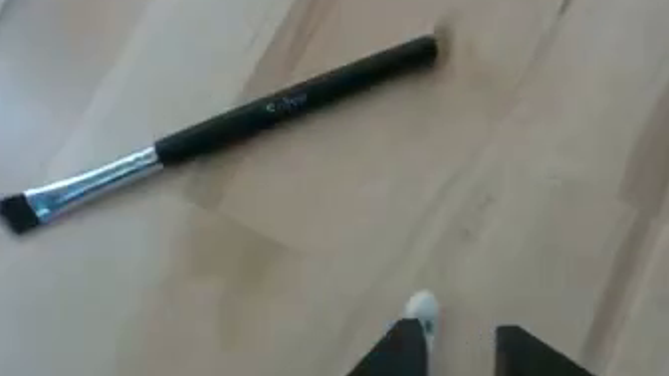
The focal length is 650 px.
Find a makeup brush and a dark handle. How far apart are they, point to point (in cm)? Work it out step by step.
Makeup brush: pixel (28, 209), depth ≈ 18.5 cm
Dark handle: pixel (279, 106), depth ≈ 18.1 cm
Difference in the image plane ≈ 7.9 cm
Depth difference = 18.5 - 18.1 = 0.4 cm
Distance = sqrt(difference in the image plane^2 + depth difference^2) = sqrt(7.9^2 + 0.4^2) = 7.9 cm
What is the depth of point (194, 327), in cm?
17.0
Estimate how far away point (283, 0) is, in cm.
19.5
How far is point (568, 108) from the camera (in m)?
0.172
